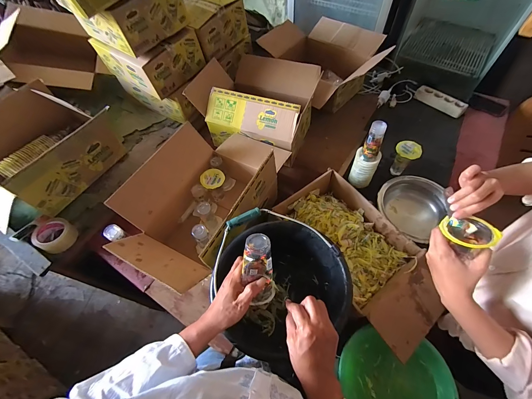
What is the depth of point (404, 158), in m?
0.816
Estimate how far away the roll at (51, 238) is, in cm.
77.1
